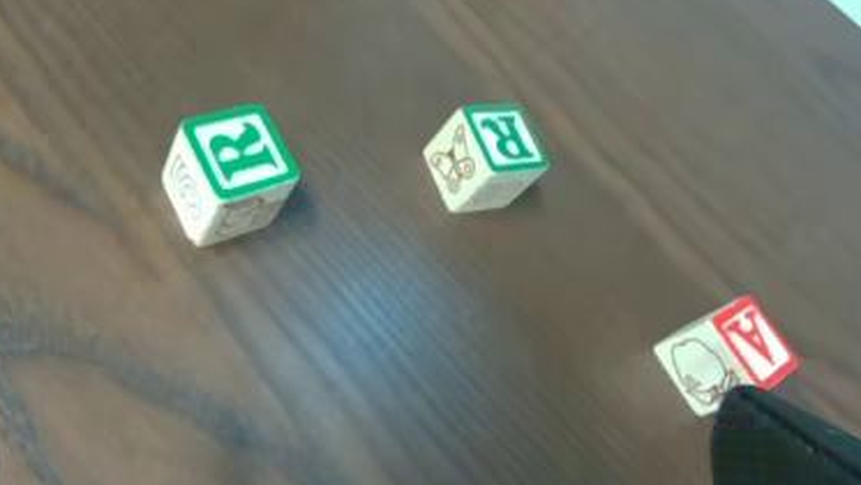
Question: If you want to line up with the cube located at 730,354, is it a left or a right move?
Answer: Right, as far as I can tell.

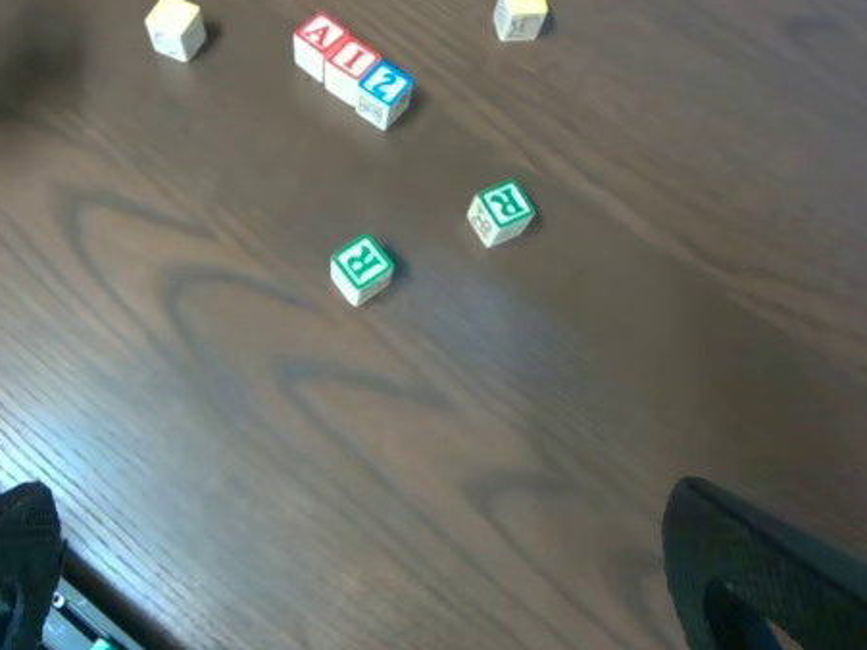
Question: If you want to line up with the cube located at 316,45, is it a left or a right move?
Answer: Left, as far as I can tell.

